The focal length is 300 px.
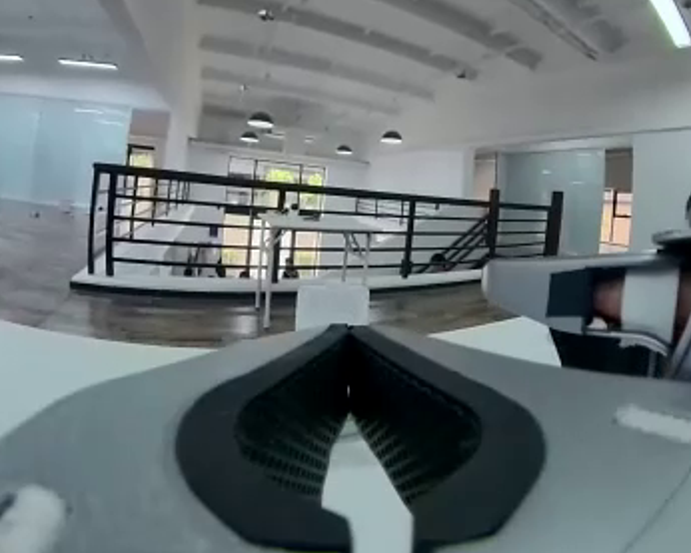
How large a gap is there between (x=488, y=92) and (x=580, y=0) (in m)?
2.71

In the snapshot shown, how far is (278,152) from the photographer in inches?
204.59

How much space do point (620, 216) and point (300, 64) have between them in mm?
6614

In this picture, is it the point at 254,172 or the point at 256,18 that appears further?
the point at 254,172

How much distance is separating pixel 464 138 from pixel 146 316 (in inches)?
219.53

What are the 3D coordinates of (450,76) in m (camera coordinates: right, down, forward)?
(2.132, -3.785, 4.822)

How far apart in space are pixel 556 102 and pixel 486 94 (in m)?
1.35

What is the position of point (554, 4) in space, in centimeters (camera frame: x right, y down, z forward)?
(232.9, -268.8, 195.2)

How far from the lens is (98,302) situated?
1.93m

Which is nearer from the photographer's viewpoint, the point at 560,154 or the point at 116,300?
the point at 116,300

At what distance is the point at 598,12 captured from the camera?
201.8 cm

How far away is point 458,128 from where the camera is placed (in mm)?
5106

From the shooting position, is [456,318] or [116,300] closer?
[116,300]

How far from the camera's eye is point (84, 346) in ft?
1.12

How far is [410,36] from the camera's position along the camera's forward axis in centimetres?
365.6

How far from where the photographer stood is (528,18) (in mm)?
2625

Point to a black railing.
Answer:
(280, 192)

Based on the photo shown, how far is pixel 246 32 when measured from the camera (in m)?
3.68
